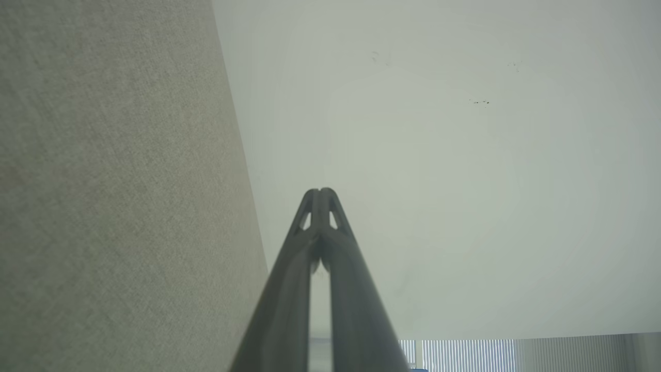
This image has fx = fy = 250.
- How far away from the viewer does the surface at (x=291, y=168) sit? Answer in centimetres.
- About 67.9 cm
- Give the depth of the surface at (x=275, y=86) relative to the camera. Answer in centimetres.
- About 56.2 cm
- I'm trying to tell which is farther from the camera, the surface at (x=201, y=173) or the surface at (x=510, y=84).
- The surface at (x=510, y=84)
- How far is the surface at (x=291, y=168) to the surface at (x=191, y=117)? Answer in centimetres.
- About 42.8 cm
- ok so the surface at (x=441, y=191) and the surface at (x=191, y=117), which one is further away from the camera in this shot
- The surface at (x=441, y=191)
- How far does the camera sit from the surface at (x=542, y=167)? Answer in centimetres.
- About 60.3 cm
